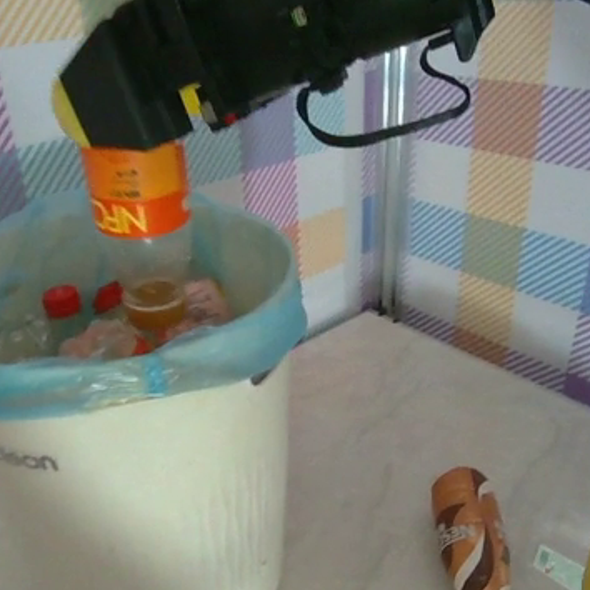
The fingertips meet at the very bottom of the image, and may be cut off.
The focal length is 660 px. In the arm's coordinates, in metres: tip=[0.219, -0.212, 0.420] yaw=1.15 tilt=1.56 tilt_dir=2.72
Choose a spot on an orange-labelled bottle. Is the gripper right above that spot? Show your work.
Orange-labelled bottle: at (139, 217)
Going straight down, the gripper lands: below the picture
Offset right in the picture ≈ -0.064 m
Offset up in the picture ≈ 0.273 m
Picture right, in the arm's axes = (cos(yaw), sin(yaw)) = (cos(1.15), sin(1.15)) = (0.408, 0.913)
Picture up, in the arm's axes = (-sin(yaw), cos(yaw)) = (-0.913, 0.408)
Move = offset right × picture right + offset up × picture up = -0.064 × (0.408, 0.913) + 0.273 × (-0.913, 0.408) = (-0.275, 0.053) m
Target = tip + move = (0.219, -0.212) + (-0.275, 0.053) = (-0.056, -0.159) m
Distance to move = √((-0.275)² + 0.053²) = 0.280 m
Lined up (within 0.02 m)? 0.280 ≥ 0.02, so no
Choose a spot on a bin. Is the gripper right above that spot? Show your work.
Bin: at (147, 529)
Going straight down, the gripper lands: below the picture
Offset right in the picture ≈ -0.082 m
Offset up in the picture ≈ 0.251 m
Picture right, in the arm's axes = (cos(yaw), sin(yaw)) = (cos(1.15), sin(1.15)) = (0.408, 0.913)
Picture up, in the arm's axes = (-sin(yaw), cos(yaw)) = (-0.913, 0.408)
Move = offset right × picture right + offset up × picture up = -0.082 × (0.408, 0.913) + 0.251 × (-0.913, 0.408) = (-0.263, 0.028) m
Target = tip + move = (0.219, -0.212) + (-0.263, 0.028) = (-0.044, -0.184) m
Distance to move = √((-0.263)² + 0.028²) = 0.264 m
Lined up (within 0.02 m)? 0.264 ≥ 0.02, so no
